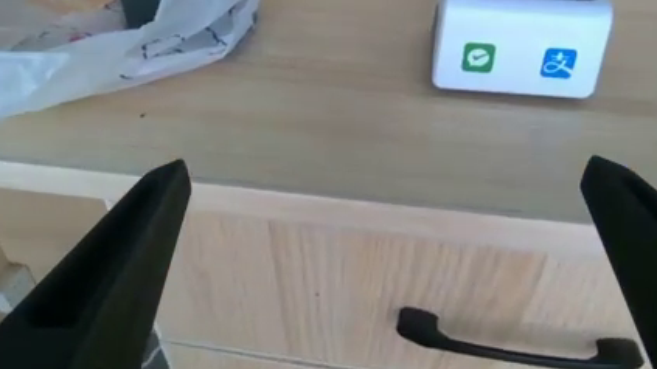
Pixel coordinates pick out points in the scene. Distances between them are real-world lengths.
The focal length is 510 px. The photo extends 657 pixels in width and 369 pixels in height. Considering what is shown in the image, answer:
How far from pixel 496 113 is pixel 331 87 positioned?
0.090 m

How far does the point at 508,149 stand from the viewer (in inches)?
9.38

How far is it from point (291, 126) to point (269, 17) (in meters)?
0.131

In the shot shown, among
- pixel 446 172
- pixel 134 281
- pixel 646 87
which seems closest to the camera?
pixel 134 281

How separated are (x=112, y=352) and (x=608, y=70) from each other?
308 mm

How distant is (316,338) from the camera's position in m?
0.286

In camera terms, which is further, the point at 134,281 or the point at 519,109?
the point at 519,109

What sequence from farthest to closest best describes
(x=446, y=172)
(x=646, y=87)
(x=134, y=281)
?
(x=646, y=87)
(x=446, y=172)
(x=134, y=281)

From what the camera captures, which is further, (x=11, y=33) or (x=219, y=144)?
(x=11, y=33)

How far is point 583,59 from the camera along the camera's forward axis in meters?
0.250

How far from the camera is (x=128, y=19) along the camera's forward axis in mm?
314

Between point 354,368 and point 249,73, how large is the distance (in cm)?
18.1

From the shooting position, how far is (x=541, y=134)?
0.814 feet

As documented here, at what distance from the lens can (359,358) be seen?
0.942ft

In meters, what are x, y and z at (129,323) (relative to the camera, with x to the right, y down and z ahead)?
(-0.033, 0.024, 0.087)

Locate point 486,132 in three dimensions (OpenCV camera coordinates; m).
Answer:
(0.079, -0.025, 0.249)

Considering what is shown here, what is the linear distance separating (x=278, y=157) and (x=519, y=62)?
0.133 metres

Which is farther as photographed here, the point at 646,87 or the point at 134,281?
the point at 646,87

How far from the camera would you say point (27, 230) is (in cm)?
99.3

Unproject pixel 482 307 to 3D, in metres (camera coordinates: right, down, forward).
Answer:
(0.075, 0.060, 0.242)

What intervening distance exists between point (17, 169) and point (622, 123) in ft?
0.956

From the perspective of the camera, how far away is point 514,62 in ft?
0.850

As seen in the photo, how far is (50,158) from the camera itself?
23.5cm
